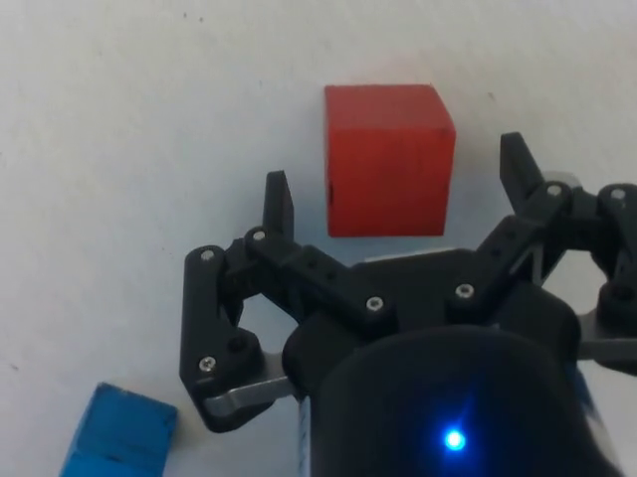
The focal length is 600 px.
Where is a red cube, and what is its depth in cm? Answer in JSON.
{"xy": [388, 156], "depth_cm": 23.5}
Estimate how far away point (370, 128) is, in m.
0.229
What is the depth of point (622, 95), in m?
0.277
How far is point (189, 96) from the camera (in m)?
0.272
